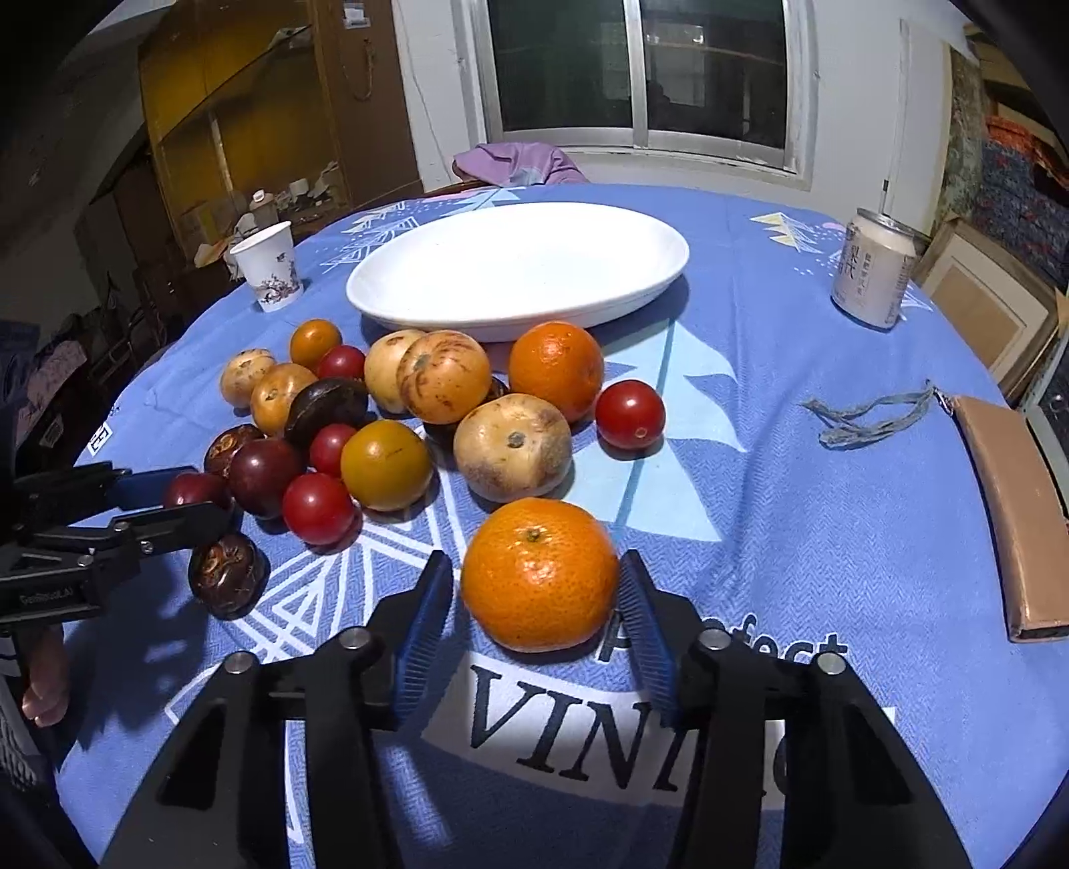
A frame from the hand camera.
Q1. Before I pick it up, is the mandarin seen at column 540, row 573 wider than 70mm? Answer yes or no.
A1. no

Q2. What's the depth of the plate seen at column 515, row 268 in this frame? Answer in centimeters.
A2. around 31.3cm

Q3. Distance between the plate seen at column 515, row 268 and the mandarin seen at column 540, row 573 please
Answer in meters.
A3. around 0.281m

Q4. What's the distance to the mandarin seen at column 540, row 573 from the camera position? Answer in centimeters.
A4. around 10.2cm

